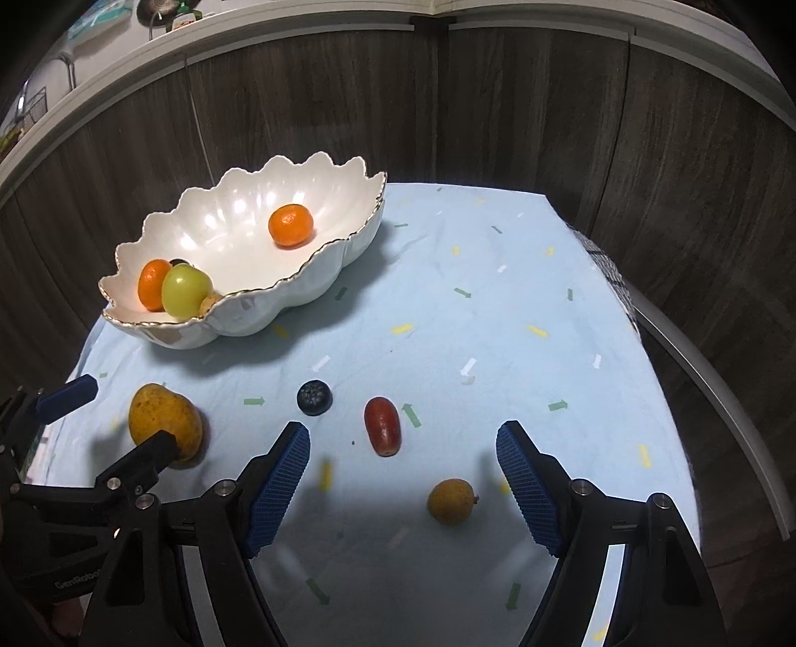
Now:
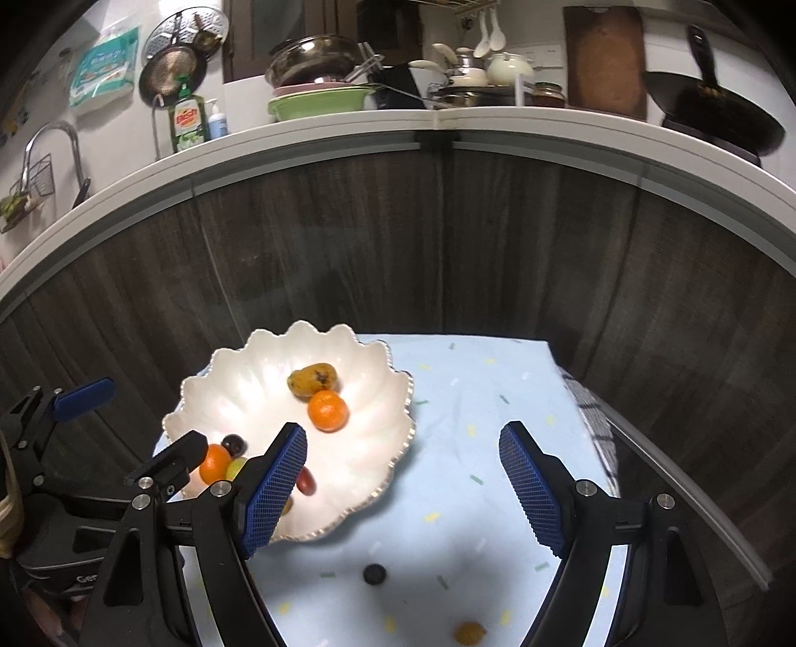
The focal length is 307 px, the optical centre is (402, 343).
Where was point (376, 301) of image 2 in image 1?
hidden
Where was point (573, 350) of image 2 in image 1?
[574, 210]
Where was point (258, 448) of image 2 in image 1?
[211, 275]
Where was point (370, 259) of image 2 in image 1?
[359, 127]
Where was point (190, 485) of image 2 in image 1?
[126, 304]
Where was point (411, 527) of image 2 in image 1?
[373, 339]
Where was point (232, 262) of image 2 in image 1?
[216, 125]
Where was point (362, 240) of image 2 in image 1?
[351, 107]
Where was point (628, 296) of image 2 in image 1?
[629, 144]
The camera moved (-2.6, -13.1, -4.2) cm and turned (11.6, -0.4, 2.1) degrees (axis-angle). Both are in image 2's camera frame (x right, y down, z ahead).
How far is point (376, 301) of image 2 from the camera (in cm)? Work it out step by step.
Same point in image 1: hidden, so can't triangulate
Depth by eye ~ 62.2 cm
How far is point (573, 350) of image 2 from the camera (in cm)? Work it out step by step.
Same point in image 1: (574, 210)
Lens distortion: too large to triangulate
Depth by eye ~ 41.8 cm
